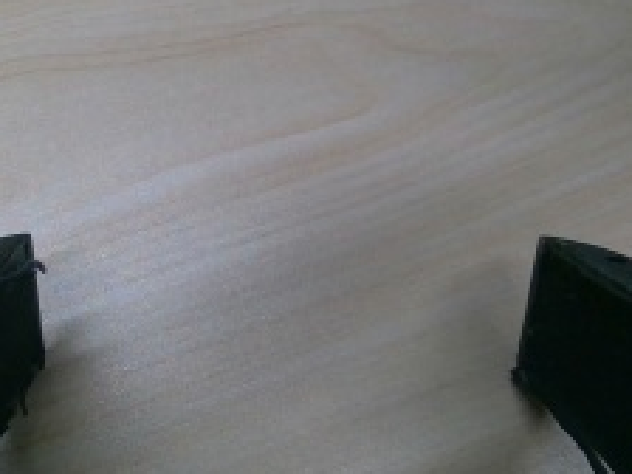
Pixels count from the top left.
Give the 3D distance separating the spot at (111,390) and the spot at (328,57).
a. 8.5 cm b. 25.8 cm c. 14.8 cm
a.

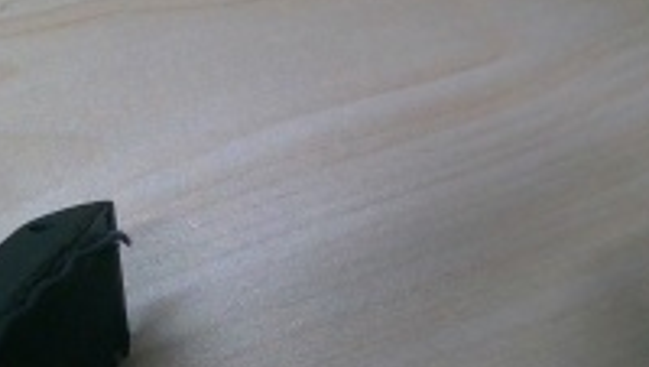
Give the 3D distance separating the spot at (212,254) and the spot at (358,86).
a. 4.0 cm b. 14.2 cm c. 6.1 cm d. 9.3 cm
a.

